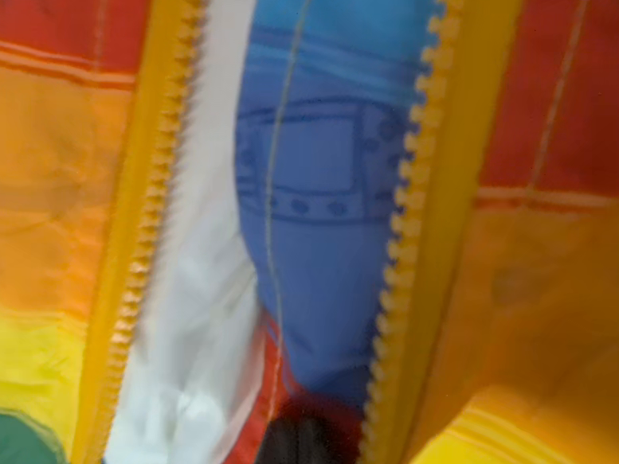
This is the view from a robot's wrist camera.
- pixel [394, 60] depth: 6.8 cm
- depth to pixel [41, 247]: 10.9 cm
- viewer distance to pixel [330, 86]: 7.2 cm
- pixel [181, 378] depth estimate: 11.5 cm
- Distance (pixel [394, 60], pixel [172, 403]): 8.6 cm
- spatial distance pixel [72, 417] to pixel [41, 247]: 5.2 cm
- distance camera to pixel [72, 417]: 14.1 cm
